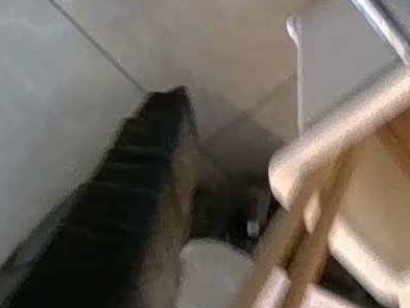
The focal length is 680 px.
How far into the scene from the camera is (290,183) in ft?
0.772

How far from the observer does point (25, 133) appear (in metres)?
0.915

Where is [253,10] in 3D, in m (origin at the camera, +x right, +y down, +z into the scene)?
(0.055, -0.159, 0.750)

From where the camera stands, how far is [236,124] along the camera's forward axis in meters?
0.850

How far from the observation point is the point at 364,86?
0.228m

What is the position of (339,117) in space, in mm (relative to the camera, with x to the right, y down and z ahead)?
(46, -12, 225)

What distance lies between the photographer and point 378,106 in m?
0.222

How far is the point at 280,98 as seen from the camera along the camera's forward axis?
2.642ft

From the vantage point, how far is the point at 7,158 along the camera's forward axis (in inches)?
36.85

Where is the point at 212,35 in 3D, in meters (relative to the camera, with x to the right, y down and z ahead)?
(0.011, -0.133, 0.772)

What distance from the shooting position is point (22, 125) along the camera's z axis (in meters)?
0.908

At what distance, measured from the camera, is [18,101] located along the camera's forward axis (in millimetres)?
892
